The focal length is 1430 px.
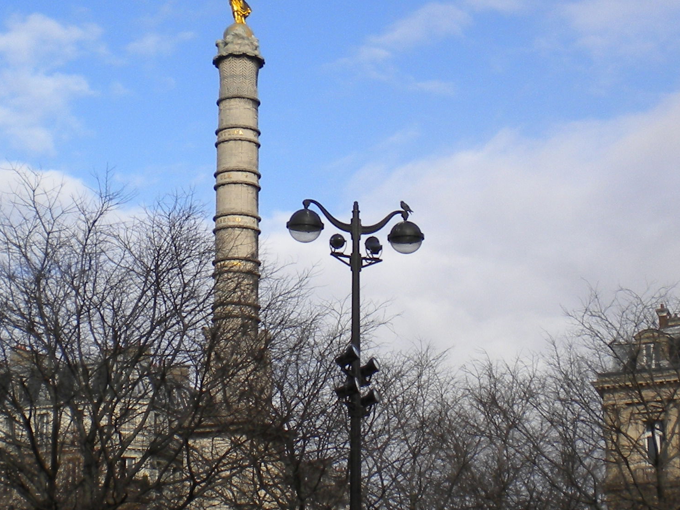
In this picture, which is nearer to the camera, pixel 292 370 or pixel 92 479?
pixel 92 479

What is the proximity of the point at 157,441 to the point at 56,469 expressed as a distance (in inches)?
56.8

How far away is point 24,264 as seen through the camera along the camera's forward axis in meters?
21.6

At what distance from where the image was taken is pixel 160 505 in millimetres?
22431

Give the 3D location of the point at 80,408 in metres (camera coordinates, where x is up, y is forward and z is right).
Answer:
(-2.15, 19.88, -3.63)

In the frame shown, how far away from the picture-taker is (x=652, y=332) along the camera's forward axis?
2758cm

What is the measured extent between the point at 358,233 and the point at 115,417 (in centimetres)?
437

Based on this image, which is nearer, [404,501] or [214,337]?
[214,337]

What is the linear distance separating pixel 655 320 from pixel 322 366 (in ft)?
22.0

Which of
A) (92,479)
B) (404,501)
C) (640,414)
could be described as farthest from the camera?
(404,501)

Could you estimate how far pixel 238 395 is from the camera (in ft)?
79.4

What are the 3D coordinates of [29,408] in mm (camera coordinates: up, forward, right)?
(-2225, 20592, -4500)

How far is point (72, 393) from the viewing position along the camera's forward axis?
20015 mm

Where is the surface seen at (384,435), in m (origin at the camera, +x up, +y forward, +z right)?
(-4.06, 32.16, 0.98)

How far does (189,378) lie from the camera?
897 inches

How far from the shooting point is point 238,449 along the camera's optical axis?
22818 millimetres

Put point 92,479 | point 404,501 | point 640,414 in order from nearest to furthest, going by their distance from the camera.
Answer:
1. point 92,479
2. point 640,414
3. point 404,501

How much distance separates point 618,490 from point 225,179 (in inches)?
547

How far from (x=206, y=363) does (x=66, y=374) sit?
82.5 inches

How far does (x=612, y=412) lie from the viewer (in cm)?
2765

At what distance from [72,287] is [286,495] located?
7430 millimetres

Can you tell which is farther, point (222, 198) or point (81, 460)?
point (222, 198)

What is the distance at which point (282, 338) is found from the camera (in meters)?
28.5
